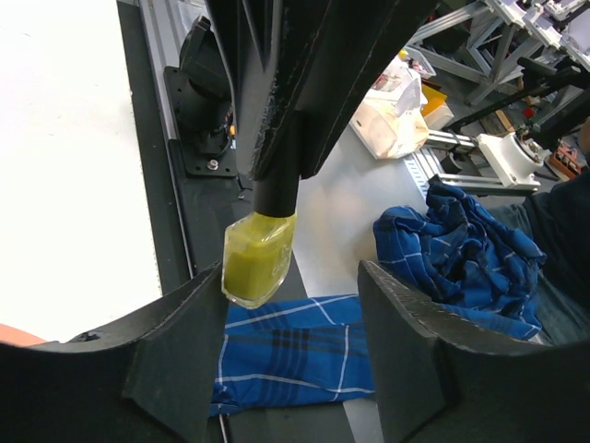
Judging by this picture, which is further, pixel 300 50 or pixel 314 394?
pixel 314 394

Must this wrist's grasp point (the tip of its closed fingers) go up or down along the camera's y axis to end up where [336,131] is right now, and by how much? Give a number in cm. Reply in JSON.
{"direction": "up", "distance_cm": 4.7}

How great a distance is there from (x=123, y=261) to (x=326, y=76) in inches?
12.75

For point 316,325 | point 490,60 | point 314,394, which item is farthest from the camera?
point 490,60

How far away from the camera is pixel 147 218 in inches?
15.65

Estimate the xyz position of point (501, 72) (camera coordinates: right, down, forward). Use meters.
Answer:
(1.733, -1.307, 3.027)

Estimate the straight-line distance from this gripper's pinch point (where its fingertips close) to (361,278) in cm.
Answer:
2.8

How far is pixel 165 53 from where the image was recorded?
0.549 m

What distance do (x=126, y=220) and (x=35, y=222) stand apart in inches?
3.15

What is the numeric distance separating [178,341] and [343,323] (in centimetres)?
32.1

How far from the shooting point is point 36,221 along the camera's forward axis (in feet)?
1.111

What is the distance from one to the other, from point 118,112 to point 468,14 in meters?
3.059

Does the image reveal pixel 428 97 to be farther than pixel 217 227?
Yes

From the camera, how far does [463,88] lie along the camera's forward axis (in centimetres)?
336.1

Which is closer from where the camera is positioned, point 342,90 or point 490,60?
point 342,90

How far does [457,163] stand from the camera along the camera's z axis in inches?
32.62

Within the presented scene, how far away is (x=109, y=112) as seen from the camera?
0.444 metres

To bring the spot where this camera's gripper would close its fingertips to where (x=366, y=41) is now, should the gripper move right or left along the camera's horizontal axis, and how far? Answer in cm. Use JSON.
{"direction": "right", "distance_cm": 1.9}

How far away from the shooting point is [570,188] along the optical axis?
0.853 meters

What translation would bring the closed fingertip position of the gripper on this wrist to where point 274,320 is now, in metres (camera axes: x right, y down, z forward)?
(-0.022, 0.078, 0.219)

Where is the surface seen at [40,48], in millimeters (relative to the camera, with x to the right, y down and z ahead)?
(-318, -220, 442)

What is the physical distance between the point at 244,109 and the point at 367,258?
0.442m

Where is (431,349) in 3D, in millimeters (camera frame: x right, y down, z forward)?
(25, 23, 68)

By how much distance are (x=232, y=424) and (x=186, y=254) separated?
0.178 meters

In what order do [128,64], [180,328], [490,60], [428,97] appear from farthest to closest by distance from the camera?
1. [490,60]
2. [428,97]
3. [128,64]
4. [180,328]

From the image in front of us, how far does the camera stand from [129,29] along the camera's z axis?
542 millimetres

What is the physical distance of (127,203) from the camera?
39.4 centimetres
